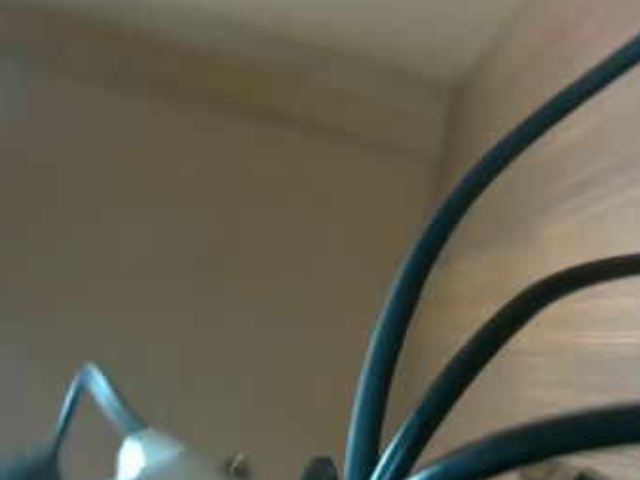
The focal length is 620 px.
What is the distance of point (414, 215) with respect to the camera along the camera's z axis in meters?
0.853

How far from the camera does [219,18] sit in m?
0.836

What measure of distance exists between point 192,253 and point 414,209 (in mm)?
306

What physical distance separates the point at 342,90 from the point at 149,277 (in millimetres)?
365

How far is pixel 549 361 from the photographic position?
0.478m

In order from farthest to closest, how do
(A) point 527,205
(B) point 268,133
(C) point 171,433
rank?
(B) point 268,133, (C) point 171,433, (A) point 527,205

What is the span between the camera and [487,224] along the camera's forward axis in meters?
0.658

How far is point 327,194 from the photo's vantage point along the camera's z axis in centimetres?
84.7

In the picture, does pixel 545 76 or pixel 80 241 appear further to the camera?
pixel 80 241

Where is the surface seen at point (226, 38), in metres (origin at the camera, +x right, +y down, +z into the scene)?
(-0.125, -0.275, 0.858)

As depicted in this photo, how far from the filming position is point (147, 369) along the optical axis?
0.792 m

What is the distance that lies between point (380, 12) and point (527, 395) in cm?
48.5

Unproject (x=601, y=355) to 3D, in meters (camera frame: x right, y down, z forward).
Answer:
(0.195, 0.080, 0.413)

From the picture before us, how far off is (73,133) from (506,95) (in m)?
0.549

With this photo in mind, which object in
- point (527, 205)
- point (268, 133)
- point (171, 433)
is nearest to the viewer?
point (527, 205)

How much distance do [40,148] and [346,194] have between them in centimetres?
40.3

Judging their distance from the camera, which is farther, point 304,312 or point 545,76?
point 304,312

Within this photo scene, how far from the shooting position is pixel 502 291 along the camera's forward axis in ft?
1.939

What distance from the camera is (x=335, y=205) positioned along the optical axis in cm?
84.6

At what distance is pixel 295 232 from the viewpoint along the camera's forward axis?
2.740ft

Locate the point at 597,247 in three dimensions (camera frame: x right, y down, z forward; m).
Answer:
(0.207, 0.006, 0.447)

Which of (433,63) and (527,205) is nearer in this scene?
(527,205)

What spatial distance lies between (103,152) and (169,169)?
0.088 metres
